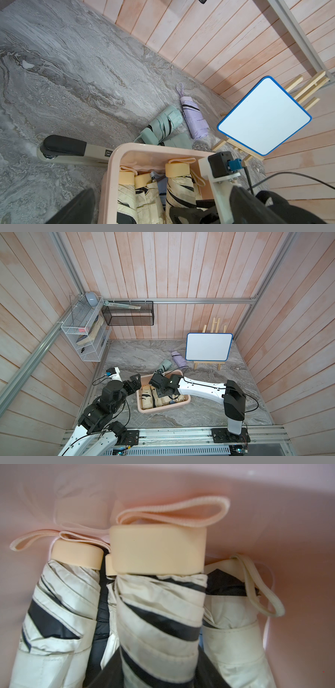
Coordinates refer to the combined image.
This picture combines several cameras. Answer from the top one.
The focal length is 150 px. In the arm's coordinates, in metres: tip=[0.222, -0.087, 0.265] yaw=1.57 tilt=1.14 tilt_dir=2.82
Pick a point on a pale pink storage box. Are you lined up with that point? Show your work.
Pale pink storage box: at (114, 158)
Where the gripper would land if it went straight down: (109, 201)
Gap right in the picture ≈ -0.003 m
Gap up in the picture ≈ 0.048 m
Picture right, in the arm's axes = (cos(yaw), sin(yaw)) = (cos(1.57), sin(1.57)) = (0.001, 1.000)
Picture up, in the arm's axes = (-sin(yaw), cos(yaw)) = (-1.000, 0.001)
Move = gap right × picture right + gap up × picture up = -0.003 × (0.001, 1.000) + 0.048 × (-1.000, 0.001) = (-0.048, -0.003) m
Goal = tip + move = (0.222, -0.087) + (-0.048, -0.003) = (0.174, -0.090) m
Length of the move = √((-0.048)² + (-0.003)²) = 0.048 m
Lined up (within 0.02 m)? 0.048 ≥ 0.02, so no
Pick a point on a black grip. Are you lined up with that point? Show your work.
Black grip: at (64, 148)
Where the gripper would land if it went straight down: (109, 201)
Gap right in the picture ≈ -0.065 m
Gap up in the picture ≈ 0.075 m
Picture right, in the arm's axes = (cos(yaw), sin(yaw)) = (cos(1.57), sin(1.57)) = (0.001, 1.000)
Picture up, in the arm's axes = (-sin(yaw), cos(yaw)) = (-1.000, 0.001)
Move = gap right × picture right + gap up × picture up = -0.065 × (0.001, 1.000) + 0.075 × (-1.000, 0.001) = (-0.075, -0.065) m
Goal = tip + move = (0.222, -0.087) + (-0.075, -0.065) = (0.147, -0.152) m
Length of the move = √((-0.075)² + (-0.065)²) = 0.099 m
Lined up (within 0.02 m)? 0.099 ≥ 0.02, so no
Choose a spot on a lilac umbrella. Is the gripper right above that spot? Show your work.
Lilac umbrella: at (194, 119)
Where the gripper would land if it went straight down: (109, 201)
Gap right in the picture ≈ 0.285 m
Gap up in the picture ≈ 0.242 m
Picture right, in the arm's axes = (cos(yaw), sin(yaw)) = (cos(1.57), sin(1.57)) = (0.001, 1.000)
Picture up, in the arm's axes = (-sin(yaw), cos(yaw)) = (-1.000, 0.001)
Move = gap right × picture right + gap up × picture up = 0.285 × (0.001, 1.000) + 0.242 × (-1.000, 0.001) = (-0.242, 0.285) m
Goal = tip + move = (0.222, -0.087) + (-0.242, 0.285) = (-0.020, 0.198) m
Length of the move = √((-0.242)² + 0.285²) = 0.374 m
Lined up (within 0.02 m)? 0.374 ≥ 0.02, so no
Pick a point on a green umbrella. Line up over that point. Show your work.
Green umbrella: at (160, 126)
Where the gripper would land if it went straight down: (109, 201)
Gap right in the picture ≈ 0.145 m
Gap up in the picture ≈ 0.180 m
Picture right, in the arm's axes = (cos(yaw), sin(yaw)) = (cos(1.57), sin(1.57)) = (0.001, 1.000)
Picture up, in the arm's axes = (-sin(yaw), cos(yaw)) = (-1.000, 0.001)
Move = gap right × picture right + gap up × picture up = 0.145 × (0.001, 1.000) + 0.180 × (-1.000, 0.001) = (-0.180, 0.145) m
Goal = tip + move = (0.222, -0.087) + (-0.180, 0.145) = (0.042, 0.058) m
Length of the move = √((-0.180)² + 0.145²) = 0.231 m
Lined up to begin with (within 0.02 m)? 0.231 ≥ 0.02, so no
